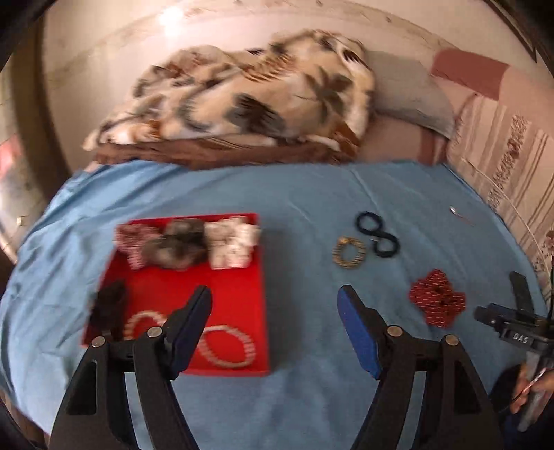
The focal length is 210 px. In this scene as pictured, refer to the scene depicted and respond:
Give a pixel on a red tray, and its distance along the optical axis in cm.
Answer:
(239, 298), 26.2 cm

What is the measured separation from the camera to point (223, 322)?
23.7cm

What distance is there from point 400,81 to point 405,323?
652 millimetres

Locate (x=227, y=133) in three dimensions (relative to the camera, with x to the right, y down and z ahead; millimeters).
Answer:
(-115, -235, 464)

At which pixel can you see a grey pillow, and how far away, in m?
(409, 93), 0.434 m

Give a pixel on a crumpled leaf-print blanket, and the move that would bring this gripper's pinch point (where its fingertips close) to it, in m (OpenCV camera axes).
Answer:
[242,100], offset (-0.074, -0.336, 0.289)

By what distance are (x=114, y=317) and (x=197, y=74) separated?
649mm

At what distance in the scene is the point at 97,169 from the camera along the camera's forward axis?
47.6 cm

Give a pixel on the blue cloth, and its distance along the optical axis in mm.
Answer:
(305, 197), 426 mm

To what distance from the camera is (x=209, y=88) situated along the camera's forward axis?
0.45 meters

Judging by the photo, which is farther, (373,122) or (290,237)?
(373,122)

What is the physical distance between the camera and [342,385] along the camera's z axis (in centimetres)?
18.0

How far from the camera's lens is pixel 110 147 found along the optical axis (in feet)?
1.69

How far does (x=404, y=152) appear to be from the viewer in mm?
571

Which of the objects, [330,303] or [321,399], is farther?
[330,303]

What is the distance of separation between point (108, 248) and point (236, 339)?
11.90 inches

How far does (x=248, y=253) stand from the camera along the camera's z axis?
0.28 meters

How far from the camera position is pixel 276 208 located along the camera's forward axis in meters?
0.40

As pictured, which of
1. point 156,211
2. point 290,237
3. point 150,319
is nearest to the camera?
point 150,319

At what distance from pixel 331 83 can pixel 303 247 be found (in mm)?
409

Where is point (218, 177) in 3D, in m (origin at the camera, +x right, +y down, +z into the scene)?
(-0.134, -0.128, 0.481)
